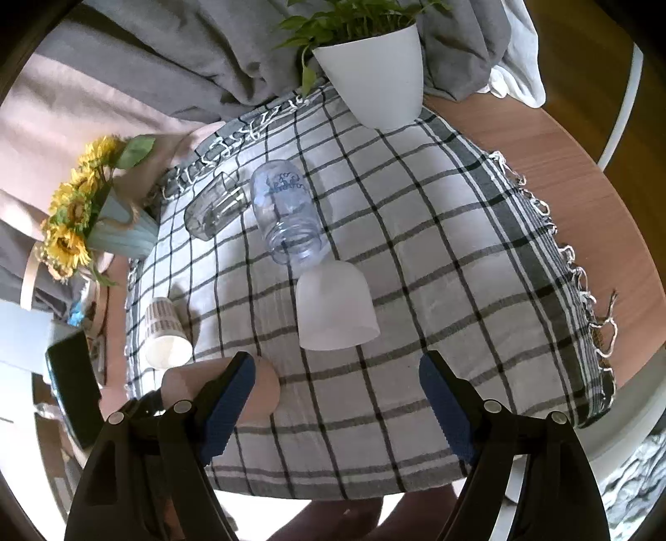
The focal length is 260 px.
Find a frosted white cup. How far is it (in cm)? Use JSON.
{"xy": [334, 305], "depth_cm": 19.6}
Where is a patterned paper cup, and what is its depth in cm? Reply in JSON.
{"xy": [167, 330], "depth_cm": 27.4}
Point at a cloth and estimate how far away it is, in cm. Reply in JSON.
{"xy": [438, 271], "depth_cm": 23.0}
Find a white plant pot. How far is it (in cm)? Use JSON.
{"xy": [374, 78], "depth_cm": 22.8}
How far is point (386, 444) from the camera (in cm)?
19.6
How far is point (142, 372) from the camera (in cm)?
34.3
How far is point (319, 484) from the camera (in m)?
0.201
